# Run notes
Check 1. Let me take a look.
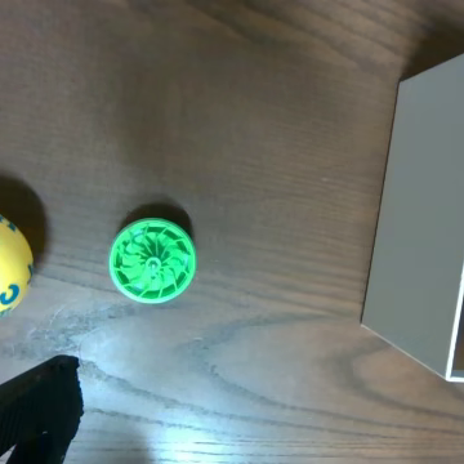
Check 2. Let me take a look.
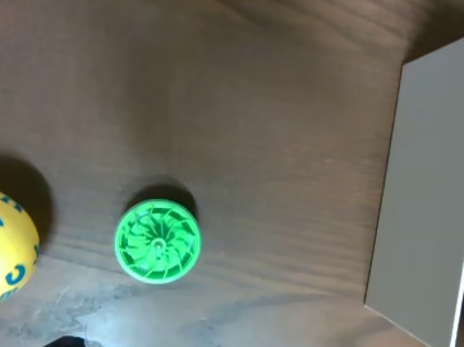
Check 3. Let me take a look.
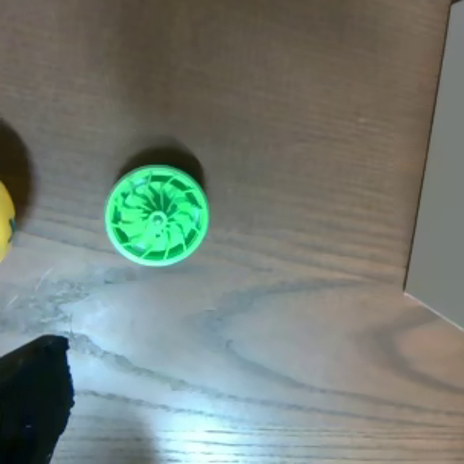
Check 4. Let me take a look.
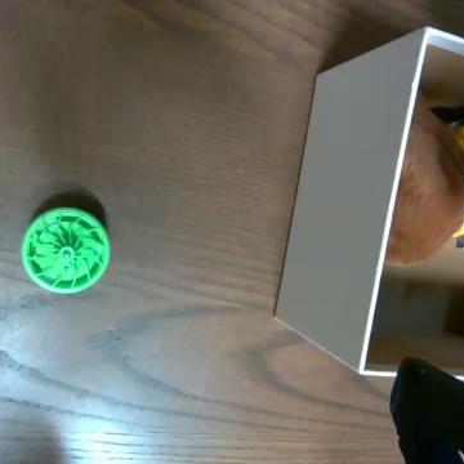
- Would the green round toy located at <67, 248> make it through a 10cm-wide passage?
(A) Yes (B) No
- A
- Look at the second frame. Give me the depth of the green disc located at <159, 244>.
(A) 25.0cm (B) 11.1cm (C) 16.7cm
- A
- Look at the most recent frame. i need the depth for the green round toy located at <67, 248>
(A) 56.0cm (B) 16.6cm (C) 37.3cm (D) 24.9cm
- D
